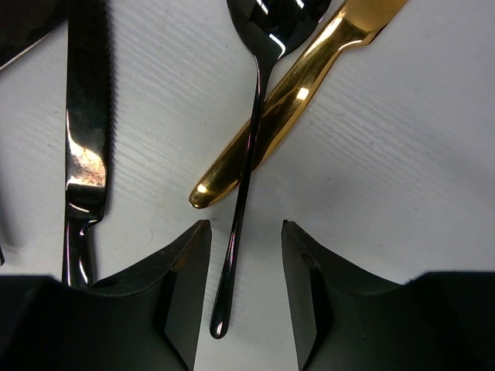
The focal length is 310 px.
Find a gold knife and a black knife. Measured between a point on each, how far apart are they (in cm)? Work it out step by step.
Gold knife: at (309, 69), depth ~ 12.3 cm
Black knife: at (83, 131), depth ~ 13.4 cm
Difference across the image ~ 10.0 cm
Depth difference = 13.4 - 12.3 = 1.1 cm
Straight-line distance = sqrt(difference across the image**2 + depth difference**2) = sqrt(10.0**2 + 1.1**2) = 10.1 cm
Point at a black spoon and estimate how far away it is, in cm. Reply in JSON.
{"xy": [278, 19], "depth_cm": 11.2}
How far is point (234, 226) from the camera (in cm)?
15.4
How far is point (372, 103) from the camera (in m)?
0.130
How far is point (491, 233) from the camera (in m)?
0.155
